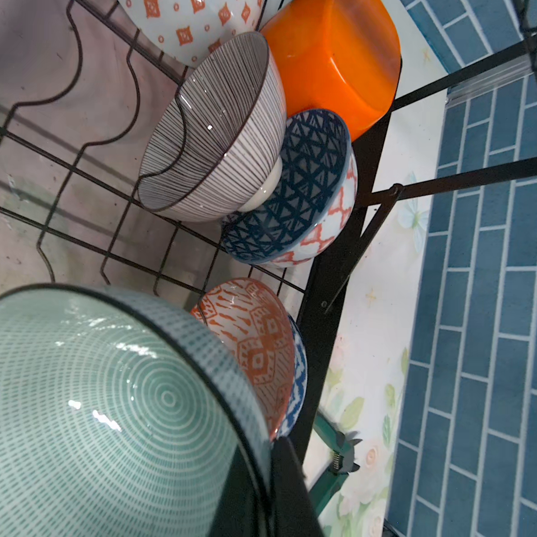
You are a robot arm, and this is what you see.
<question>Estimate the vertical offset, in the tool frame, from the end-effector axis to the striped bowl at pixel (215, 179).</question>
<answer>Up by 6.0 cm</answer>
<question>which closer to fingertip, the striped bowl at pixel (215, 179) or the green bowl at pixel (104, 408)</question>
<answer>The green bowl</answer>
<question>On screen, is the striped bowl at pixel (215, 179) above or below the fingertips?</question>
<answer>Above</answer>
